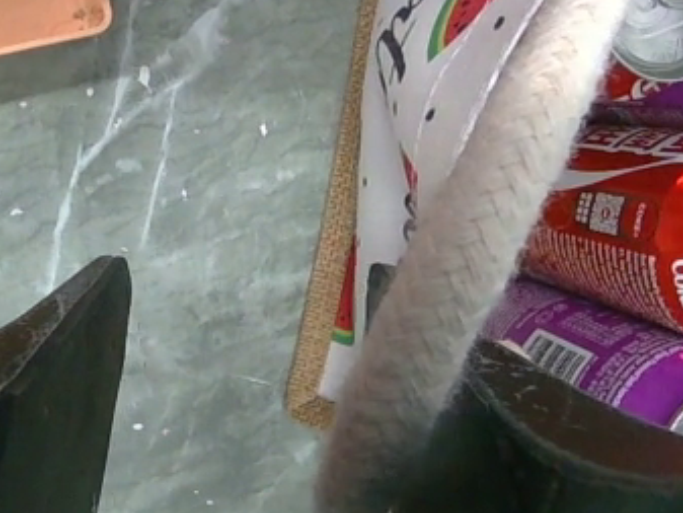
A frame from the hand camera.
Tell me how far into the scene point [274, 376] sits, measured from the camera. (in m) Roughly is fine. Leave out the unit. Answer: 0.32
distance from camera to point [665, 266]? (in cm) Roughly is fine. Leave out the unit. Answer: 25
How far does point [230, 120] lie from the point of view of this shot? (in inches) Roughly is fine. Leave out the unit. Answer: 11
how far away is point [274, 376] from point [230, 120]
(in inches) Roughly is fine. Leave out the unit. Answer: 4
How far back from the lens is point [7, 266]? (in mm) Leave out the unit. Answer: 268
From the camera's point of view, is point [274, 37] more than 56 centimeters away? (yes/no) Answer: No
